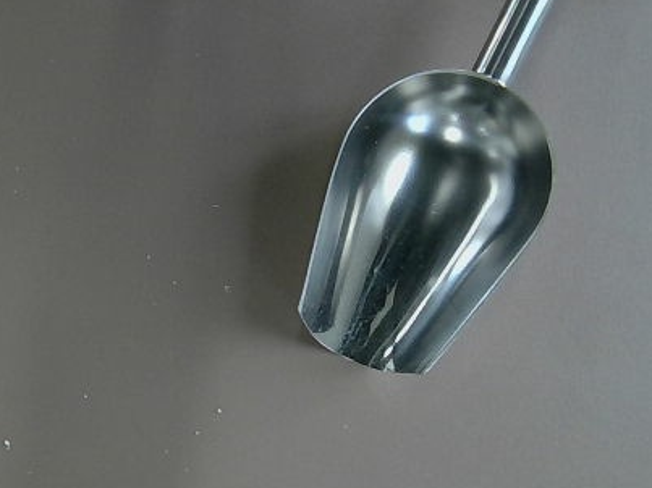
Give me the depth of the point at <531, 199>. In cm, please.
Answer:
35.3 cm
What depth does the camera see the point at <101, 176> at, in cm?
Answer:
38.3 cm
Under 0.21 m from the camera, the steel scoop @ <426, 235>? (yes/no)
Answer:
no
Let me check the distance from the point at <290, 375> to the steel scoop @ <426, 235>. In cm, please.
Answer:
9.9 cm
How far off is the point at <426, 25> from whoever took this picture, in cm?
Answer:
39.0 cm
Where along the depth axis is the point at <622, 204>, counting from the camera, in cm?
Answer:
38.8 cm
